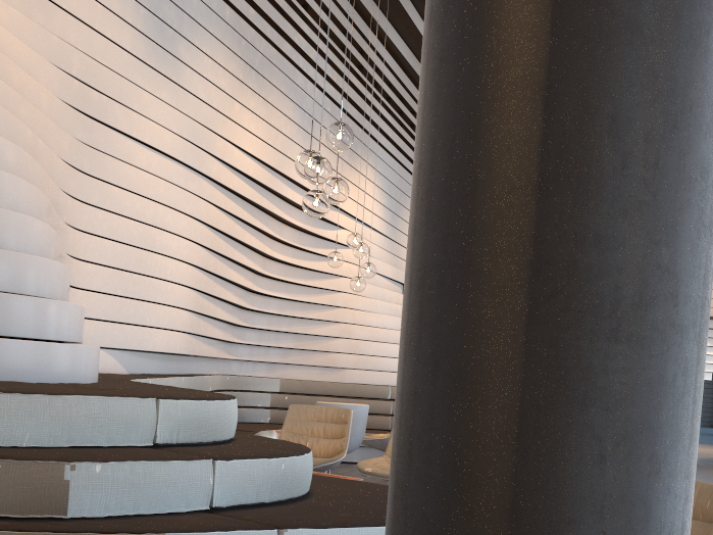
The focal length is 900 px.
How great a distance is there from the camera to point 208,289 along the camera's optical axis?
787cm

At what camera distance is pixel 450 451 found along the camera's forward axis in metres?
0.97

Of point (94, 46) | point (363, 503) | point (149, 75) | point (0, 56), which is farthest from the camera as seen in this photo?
point (149, 75)

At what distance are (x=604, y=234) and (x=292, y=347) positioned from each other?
9600 mm

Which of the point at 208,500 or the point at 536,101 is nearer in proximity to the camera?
the point at 536,101

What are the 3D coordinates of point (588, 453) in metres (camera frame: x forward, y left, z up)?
(0.92, -0.24, -0.19)

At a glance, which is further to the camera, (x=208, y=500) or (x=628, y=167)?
(x=208, y=500)

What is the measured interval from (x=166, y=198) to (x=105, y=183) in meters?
0.78

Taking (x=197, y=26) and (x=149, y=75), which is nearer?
(x=149, y=75)

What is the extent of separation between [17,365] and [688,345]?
3.05 meters

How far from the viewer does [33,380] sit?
11.7 feet

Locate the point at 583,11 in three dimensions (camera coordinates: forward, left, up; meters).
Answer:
(0.98, -0.24, 0.26)

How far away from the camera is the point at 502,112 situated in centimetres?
100

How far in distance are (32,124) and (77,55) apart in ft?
3.00

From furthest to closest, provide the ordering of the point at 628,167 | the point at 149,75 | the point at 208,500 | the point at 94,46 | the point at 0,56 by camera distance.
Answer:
1. the point at 149,75
2. the point at 94,46
3. the point at 0,56
4. the point at 208,500
5. the point at 628,167

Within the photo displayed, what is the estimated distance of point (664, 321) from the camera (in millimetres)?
961

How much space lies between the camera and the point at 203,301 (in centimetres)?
781

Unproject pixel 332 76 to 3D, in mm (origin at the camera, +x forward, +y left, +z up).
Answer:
(10057, 252, 2006)

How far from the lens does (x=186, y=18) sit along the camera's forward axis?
7097 mm

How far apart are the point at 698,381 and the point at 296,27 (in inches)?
339

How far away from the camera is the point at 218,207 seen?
25.8ft

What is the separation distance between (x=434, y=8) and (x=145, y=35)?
584 centimetres

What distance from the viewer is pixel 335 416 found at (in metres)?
6.96
